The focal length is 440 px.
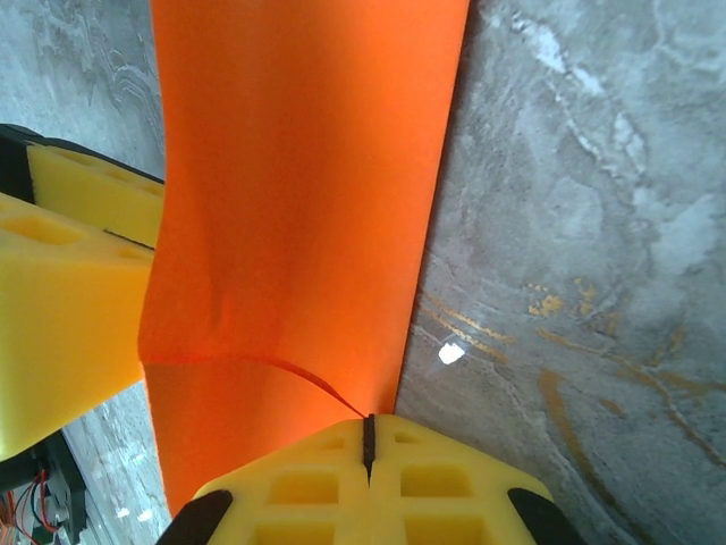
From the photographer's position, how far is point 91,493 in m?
0.32

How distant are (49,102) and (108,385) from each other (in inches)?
9.65

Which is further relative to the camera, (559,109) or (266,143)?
(266,143)

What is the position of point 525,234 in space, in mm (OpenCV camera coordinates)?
(25, -6, 68)

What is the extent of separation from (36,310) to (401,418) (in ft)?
0.21

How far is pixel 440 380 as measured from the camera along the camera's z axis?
8.4 centimetres

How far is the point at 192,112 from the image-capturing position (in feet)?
0.33

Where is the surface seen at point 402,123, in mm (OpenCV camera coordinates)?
(7, -26, 78)

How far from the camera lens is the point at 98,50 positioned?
0.600 feet

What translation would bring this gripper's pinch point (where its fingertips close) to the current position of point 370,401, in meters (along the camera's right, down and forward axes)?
(0.000, -0.008, 0.002)

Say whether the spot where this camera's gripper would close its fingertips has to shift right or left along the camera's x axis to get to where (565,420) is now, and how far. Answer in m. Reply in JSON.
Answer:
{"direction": "right", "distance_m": 0.030}

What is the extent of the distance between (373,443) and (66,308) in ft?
0.18

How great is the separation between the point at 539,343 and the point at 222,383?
0.08m

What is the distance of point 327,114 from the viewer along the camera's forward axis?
0.09 metres

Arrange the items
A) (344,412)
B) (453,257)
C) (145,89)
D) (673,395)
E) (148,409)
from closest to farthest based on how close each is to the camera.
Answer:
1. (673,395)
2. (453,257)
3. (344,412)
4. (145,89)
5. (148,409)

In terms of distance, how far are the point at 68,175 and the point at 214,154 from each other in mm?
48

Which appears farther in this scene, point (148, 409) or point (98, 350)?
point (148, 409)

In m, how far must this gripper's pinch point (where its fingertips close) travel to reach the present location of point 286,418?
0.03

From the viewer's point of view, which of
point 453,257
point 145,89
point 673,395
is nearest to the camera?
point 673,395

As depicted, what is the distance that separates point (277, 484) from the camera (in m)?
0.07

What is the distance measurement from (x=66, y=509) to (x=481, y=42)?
17.26 inches

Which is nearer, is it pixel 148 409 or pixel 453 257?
pixel 453 257

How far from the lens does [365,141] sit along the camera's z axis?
8.3cm

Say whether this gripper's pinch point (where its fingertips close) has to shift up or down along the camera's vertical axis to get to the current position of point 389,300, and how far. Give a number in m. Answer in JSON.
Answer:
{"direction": "up", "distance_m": 0.030}

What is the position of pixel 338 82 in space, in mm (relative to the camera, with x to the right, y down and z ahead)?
(-5, -36, 83)

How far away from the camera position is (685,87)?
0.05 m

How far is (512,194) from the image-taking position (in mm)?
69
